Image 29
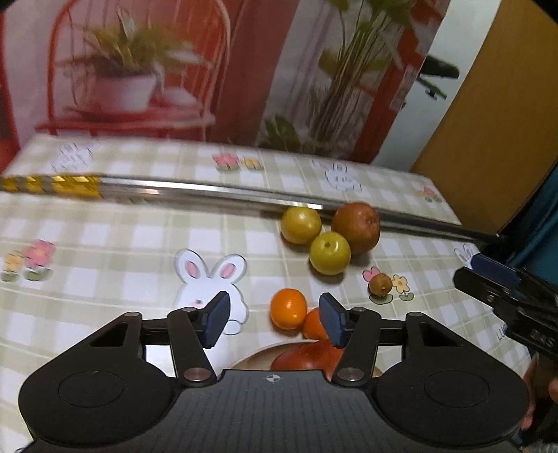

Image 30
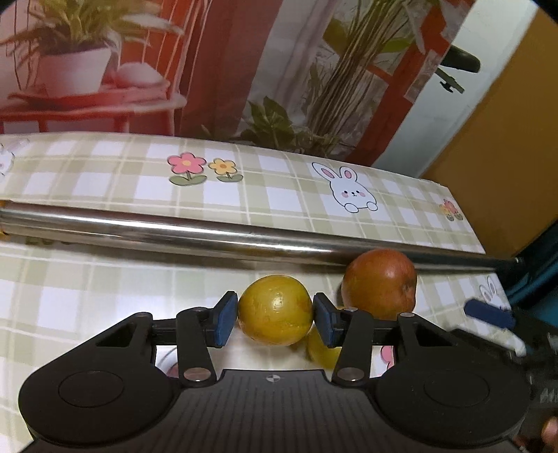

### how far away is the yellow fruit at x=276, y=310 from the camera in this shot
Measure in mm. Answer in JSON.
{"result_mm": 128}

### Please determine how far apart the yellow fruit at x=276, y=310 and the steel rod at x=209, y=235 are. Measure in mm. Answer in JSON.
{"result_mm": 70}

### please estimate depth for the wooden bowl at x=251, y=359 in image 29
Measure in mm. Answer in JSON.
{"result_mm": 174}

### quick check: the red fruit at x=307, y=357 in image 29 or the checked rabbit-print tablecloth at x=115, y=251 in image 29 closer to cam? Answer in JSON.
{"result": "red fruit"}

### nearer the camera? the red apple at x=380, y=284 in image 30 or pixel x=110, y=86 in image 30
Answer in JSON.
{"result": "red apple at x=380, y=284 in image 30"}

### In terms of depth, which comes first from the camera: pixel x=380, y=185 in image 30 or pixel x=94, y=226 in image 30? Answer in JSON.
{"result": "pixel x=94, y=226 in image 30"}

